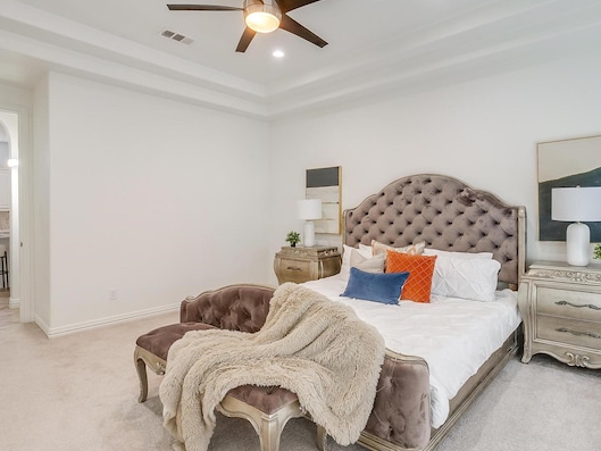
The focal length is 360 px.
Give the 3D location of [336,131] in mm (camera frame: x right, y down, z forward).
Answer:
(508, -1304, 4922)

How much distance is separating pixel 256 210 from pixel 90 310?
2589mm

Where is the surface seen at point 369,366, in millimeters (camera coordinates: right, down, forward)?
(345, 695, 1776)

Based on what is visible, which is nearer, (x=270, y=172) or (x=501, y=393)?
(x=501, y=393)

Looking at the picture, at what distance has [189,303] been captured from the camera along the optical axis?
290cm

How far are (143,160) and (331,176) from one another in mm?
2404

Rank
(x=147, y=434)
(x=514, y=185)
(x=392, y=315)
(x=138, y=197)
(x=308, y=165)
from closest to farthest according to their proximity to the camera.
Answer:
1. (x=147, y=434)
2. (x=392, y=315)
3. (x=514, y=185)
4. (x=138, y=197)
5. (x=308, y=165)

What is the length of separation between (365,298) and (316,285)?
72 cm

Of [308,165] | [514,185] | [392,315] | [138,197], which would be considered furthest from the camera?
[308,165]

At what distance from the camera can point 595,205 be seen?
2.71 meters

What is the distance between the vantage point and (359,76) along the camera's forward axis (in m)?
4.16

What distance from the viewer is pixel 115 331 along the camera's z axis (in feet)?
13.2

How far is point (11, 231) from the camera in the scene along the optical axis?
210 inches

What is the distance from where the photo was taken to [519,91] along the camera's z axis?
3.42 metres

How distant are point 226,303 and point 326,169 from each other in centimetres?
283

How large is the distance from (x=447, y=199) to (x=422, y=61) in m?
1.46

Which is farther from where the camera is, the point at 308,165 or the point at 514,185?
the point at 308,165

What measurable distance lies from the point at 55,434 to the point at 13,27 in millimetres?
3270

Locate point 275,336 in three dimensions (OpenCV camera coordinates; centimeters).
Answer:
(-14, 64, 209)

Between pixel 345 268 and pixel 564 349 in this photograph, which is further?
pixel 345 268

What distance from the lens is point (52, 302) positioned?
3845 millimetres

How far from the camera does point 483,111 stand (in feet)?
12.0

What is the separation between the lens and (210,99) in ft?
15.6
